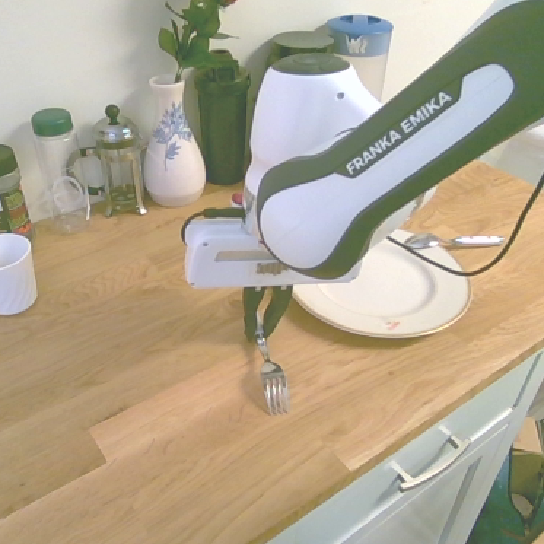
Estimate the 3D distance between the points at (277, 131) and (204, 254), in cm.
16.0
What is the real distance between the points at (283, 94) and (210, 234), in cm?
16.6
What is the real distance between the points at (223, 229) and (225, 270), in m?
0.05
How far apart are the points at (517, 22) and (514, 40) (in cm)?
0.9
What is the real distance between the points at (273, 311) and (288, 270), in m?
0.07
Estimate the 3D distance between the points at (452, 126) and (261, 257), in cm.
30.5
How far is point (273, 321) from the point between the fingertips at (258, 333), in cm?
3.6
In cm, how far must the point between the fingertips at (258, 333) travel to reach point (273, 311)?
5.2
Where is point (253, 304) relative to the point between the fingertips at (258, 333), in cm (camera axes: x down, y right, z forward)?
-4.0, -1.0, -5.1
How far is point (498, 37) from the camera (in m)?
0.31
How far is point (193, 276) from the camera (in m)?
0.62
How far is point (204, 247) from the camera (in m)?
0.60
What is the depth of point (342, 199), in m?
0.40
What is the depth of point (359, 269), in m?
0.64
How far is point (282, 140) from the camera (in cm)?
50.7
